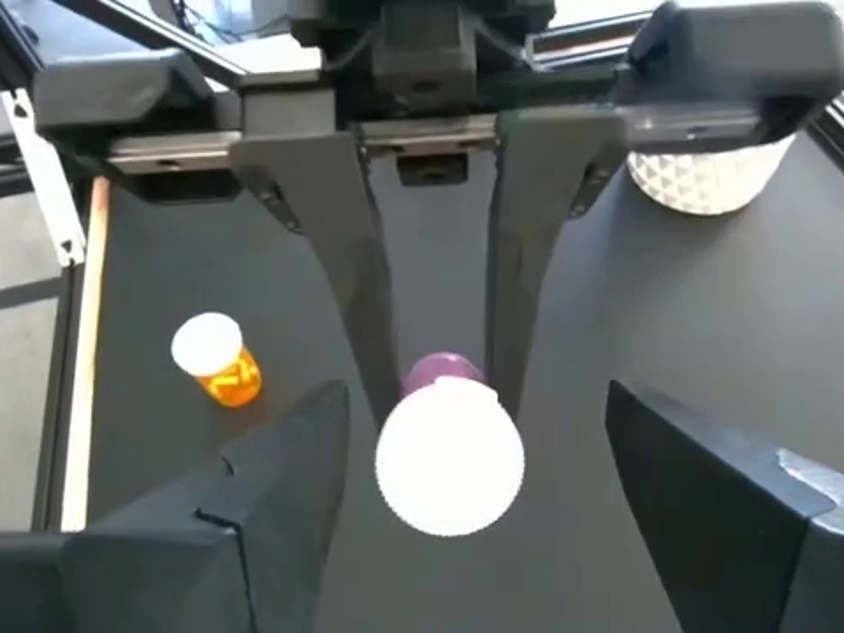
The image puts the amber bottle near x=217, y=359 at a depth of three hundred eighty-six millimetres.
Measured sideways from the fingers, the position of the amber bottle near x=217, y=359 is one hundred sixty-one millimetres left.
